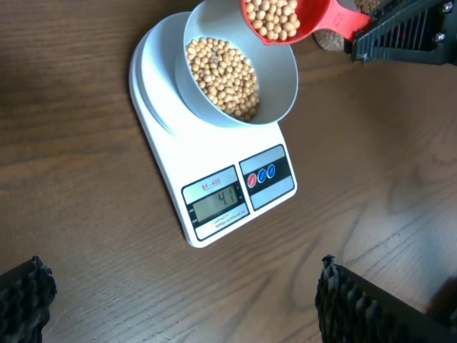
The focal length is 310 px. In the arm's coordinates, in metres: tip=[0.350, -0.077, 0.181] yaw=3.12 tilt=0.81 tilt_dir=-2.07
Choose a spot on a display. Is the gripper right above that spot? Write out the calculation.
Display: at (222, 199)
Going straight down, the gripper lands at: (88, 260)
Gap right in the picture ≈ 0.123 m
Gap up in the picture ≈ 0.058 m
Picture right, in the arm's axes = (cos(yaw), sin(yaw)) = (cos(3.12), sin(3.12)) = (-1.000, 0.022)
Picture up, in the arm's axes = (-sin(yaw), cos(yaw)) = (-0.022, -1.000)
Move = gap right * picture right + gap up * picture up = 0.123 * (-1.000, 0.022) + 0.058 * (-0.022, -1.000) = (-0.124, -0.055) m
Target = tip + move = (0.350, -0.077) + (-0.124, -0.055) = (0.226, -0.132) m
Distance to move = sqrt((-0.124)^2 + (-0.055)^2) = 0.136 m
Lined up (within 0.02 m)? 0.136 >= 0.02, so no
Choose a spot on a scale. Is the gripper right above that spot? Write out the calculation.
Scale: at (225, 165)
Going straight down, the gripper lands at: (88, 260)
Gap right in the picture ≈ 0.123 m
Gap up in the picture ≈ 0.093 m
Picture right, in the arm's axes = (cos(yaw), sin(yaw)) = (cos(3.12), sin(3.12)) = (-1.000, 0.022)
Picture up, in the arm's axes = (-sin(yaw), cos(yaw)) = (-0.022, -1.000)
Move = gap right * picture right + gap up * picture up = 0.123 * (-1.000, 0.022) + 0.093 * (-0.022, -1.000) = (-0.125, -0.090) m
Target = tip + move = (0.350, -0.077) + (-0.125, -0.090) = (0.225, -0.167) m
Distance to move = sqrt((-0.125)^2 + (-0.090)^2) = 0.154 m
Lined up (within 0.02 m)? 0.154 >= 0.02, so no
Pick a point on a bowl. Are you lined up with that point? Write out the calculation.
Bowl: at (216, 22)
Going straight down, the gripper lands at: (88, 260)
Gap right in the picture ≈ 0.090 m
Gap up in the picture ≈ 0.220 m
Picture right, in the arm's axes = (cos(yaw), sin(yaw)) = (cos(3.12), sin(3.12)) = (-1.000, 0.022)
Picture up, in the arm's axes = (-sin(yaw), cos(yaw)) = (-0.022, -1.000)
Move = gap right * picture right + gap up * picture up = 0.090 * (-1.000, 0.022) + 0.220 * (-0.022, -1.000) = (-0.095, -0.218) m
Target = tip + move = (0.350, -0.077) + (-0.095, -0.218) = (0.255, -0.295) m
Distance to move = sqrt((-0.095)^2 + (-0.218)^2) = 0.238 m
Lined up (within 0.02 m)? 0.238 >= 0.02, so no
